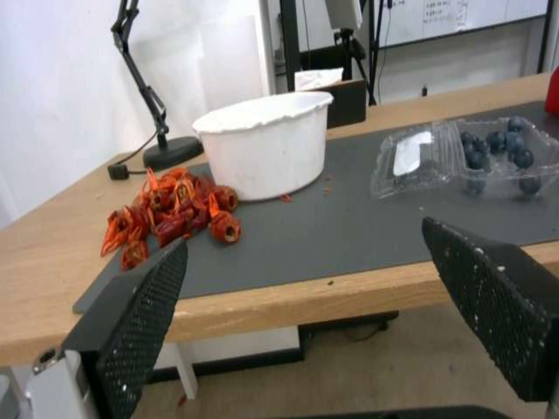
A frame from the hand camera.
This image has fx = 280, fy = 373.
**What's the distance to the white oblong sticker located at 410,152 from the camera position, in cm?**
roughly 39.9 cm

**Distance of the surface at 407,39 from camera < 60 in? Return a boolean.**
false

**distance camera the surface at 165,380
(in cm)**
roughly 120.8 cm

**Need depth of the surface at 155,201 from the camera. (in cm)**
roughly 42.7 cm

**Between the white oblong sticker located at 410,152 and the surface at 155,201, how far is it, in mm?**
roughly 374 mm

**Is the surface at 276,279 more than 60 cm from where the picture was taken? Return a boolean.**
false

